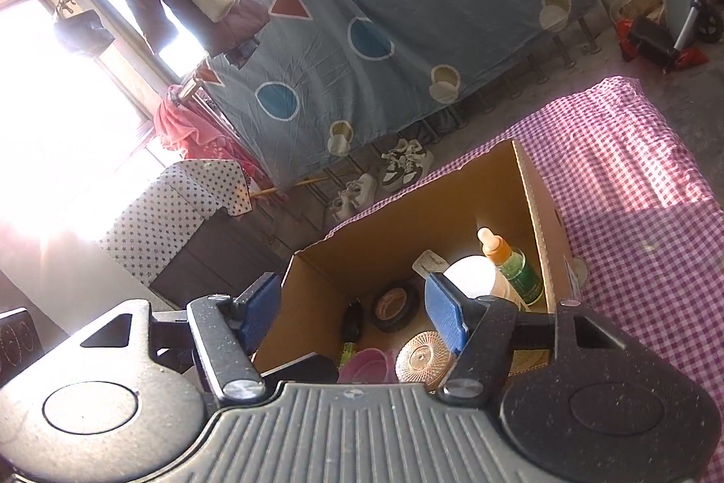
### What's the actual width across the dark tape roll near (395,307)? Answer in cm. Roughly is fine. Format: JSON
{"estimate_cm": 6}

### Compare the depth of the box near (498,190) and the dark tape roll near (395,307). Which is farther? Format: JSON
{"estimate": "dark tape roll"}

